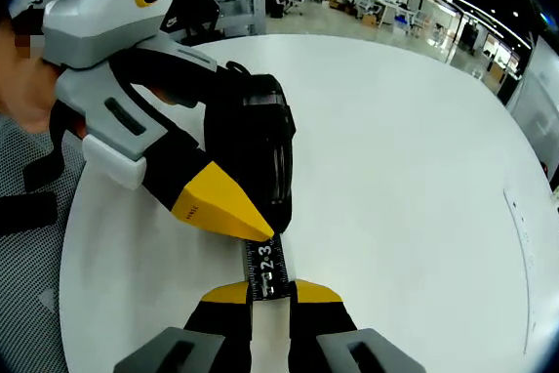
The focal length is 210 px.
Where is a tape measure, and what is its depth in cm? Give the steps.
Location: (267, 277)
Edges: (247, 271), (285, 264)
Size in the image = sqrt((285 - 247)^2 + (271 - 264)^2) = 39 px
Actual size ≈ 2.2 cm
Distance from the camera = focal length * actual size / size in the image = 210 * 2.2 / 39 = 11.8 cm
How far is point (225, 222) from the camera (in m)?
0.099
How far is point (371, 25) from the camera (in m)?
2.790
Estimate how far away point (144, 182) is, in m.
0.089
